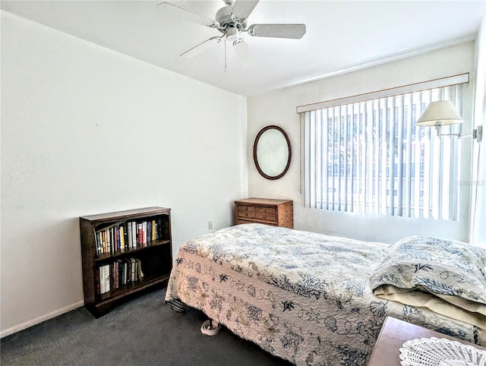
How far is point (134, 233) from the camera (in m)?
2.54
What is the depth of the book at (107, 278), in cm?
232.4
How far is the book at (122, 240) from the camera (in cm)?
244.7
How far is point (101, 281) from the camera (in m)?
2.28
